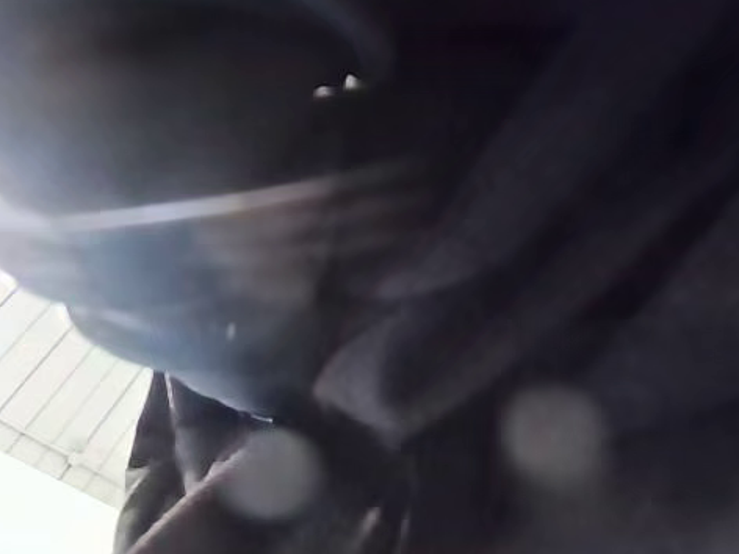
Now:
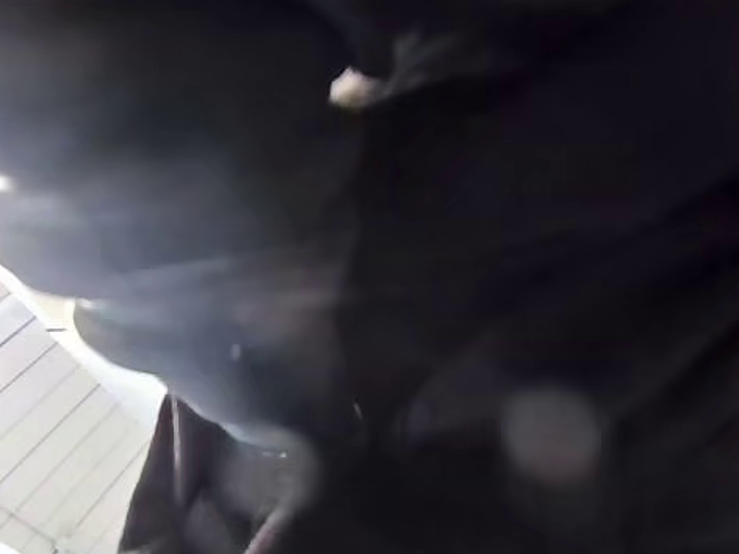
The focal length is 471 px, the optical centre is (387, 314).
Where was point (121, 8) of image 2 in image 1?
on the gripper
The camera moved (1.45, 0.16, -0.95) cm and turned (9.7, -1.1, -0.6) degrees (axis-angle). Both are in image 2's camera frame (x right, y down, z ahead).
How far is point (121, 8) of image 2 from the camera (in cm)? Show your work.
Match in image 1: it moves with the camera, so can't triangulate
Depth ~ 3.9 cm
